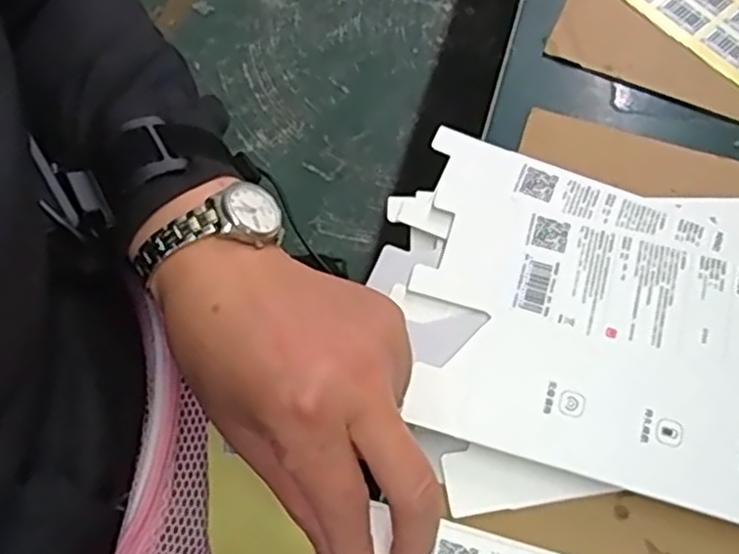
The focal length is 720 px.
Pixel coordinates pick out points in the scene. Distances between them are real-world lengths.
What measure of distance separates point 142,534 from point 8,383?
150 millimetres

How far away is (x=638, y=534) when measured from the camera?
0.319 meters

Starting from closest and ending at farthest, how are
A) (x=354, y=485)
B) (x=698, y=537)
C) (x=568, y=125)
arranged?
(x=354, y=485) < (x=698, y=537) < (x=568, y=125)

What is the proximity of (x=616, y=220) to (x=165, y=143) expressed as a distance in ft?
0.712

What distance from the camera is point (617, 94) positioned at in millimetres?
404

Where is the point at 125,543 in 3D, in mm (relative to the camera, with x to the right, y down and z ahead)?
(-113, 123, 349)

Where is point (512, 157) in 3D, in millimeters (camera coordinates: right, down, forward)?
(75, -63, 373)

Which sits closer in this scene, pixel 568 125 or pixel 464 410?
pixel 464 410

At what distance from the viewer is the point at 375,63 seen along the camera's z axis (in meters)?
1.320

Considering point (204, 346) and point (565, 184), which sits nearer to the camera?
point (204, 346)

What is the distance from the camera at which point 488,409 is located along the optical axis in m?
0.321

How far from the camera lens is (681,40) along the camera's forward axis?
0.415 metres

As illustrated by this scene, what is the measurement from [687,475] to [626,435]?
2.9cm

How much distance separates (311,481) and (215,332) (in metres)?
0.065

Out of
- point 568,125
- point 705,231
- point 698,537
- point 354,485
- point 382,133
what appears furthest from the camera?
point 382,133

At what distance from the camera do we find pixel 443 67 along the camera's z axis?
4.317 ft

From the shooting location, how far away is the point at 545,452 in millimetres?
315

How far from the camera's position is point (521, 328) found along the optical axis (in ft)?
1.102

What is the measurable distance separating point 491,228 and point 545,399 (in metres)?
0.086

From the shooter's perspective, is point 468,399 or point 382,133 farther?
point 382,133

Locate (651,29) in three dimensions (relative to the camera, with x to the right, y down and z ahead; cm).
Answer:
(16.9, -14.8, 41.9)

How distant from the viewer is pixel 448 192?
0.364 m

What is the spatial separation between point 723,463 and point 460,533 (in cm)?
11.6
